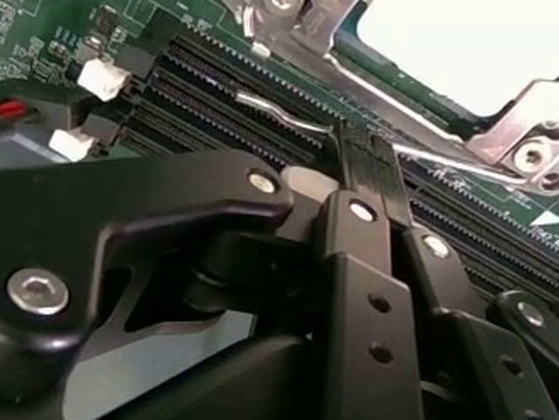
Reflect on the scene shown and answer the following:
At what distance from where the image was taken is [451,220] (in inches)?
7.02

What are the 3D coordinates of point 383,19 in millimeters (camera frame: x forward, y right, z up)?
(139, 22, 40)

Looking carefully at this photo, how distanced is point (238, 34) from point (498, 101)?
6.1 cm

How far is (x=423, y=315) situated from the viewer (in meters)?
0.108

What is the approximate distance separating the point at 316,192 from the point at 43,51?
82 millimetres

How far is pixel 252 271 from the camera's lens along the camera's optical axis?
11.1cm

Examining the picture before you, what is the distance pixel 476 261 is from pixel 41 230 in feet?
0.438

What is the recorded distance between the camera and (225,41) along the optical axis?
15.6cm

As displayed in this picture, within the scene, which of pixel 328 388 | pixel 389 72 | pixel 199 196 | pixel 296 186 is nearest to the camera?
pixel 328 388

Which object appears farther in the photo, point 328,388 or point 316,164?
point 316,164

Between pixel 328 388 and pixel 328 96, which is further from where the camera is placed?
pixel 328 96

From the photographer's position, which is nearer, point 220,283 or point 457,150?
point 220,283

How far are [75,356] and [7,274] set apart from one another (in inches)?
0.46

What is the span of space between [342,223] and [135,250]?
0.036 meters

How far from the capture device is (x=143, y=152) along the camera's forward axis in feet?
0.575

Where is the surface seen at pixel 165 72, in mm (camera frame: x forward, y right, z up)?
(157, -26, 32)

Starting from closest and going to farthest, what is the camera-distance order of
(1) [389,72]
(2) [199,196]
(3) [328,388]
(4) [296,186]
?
(3) [328,388]
(2) [199,196]
(4) [296,186]
(1) [389,72]

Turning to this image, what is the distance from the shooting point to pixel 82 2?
15.5 centimetres

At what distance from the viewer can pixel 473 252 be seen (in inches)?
7.22

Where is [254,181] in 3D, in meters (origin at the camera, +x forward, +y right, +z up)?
(0.114, -0.004, 0.005)

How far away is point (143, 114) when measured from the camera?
167 mm

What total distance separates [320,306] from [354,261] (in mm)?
11

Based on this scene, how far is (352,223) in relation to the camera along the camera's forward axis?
0.377ft
